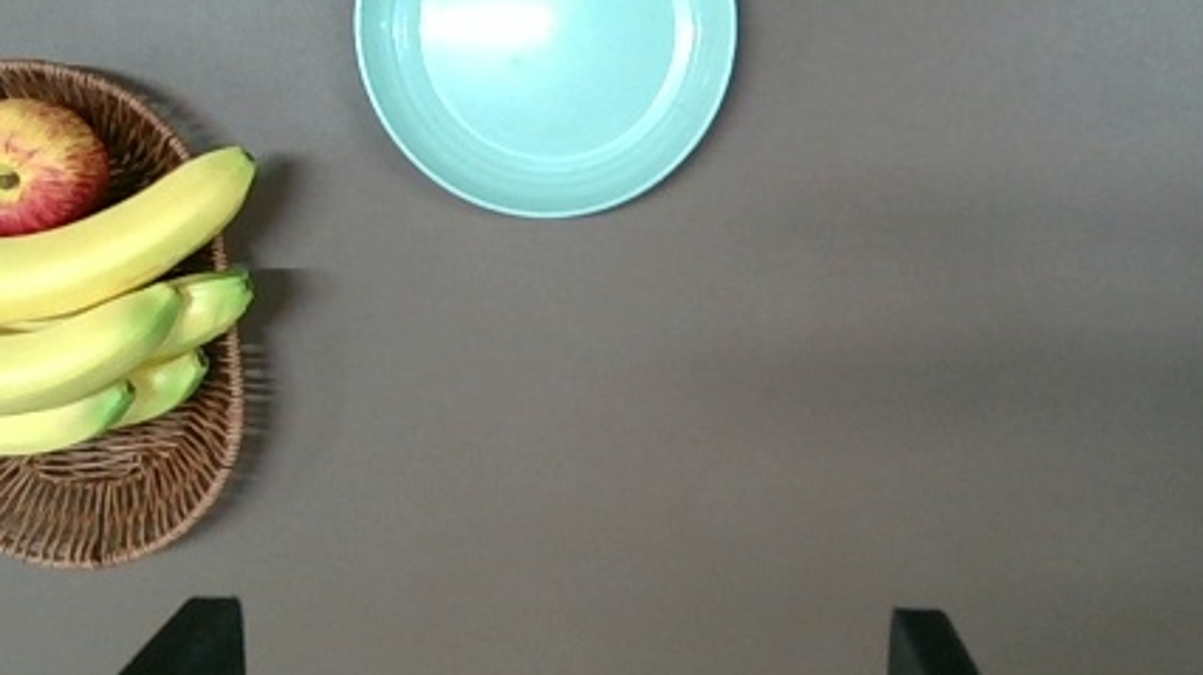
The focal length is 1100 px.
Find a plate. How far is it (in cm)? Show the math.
Position in the image: (546, 9)
Opposite edges: (357, 24), (735, 24)
Span in the image = 735 - 357 = 378 px
True span ≈ 19.7 cm
Distance from the camera = focal length × true span / span in the image = 1100 × 19.7 / 378 = 57.3 cm
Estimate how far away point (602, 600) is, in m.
0.641
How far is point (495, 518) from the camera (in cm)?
63.3
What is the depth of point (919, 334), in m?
0.616
